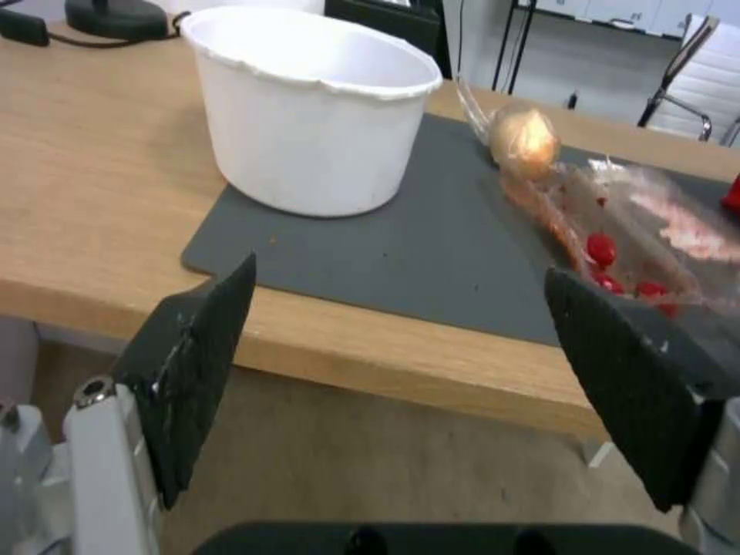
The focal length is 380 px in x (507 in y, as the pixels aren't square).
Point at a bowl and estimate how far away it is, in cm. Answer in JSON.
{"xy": [308, 116], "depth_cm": 27.7}
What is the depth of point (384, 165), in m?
0.325
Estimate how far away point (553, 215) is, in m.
0.374
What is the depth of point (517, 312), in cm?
29.0
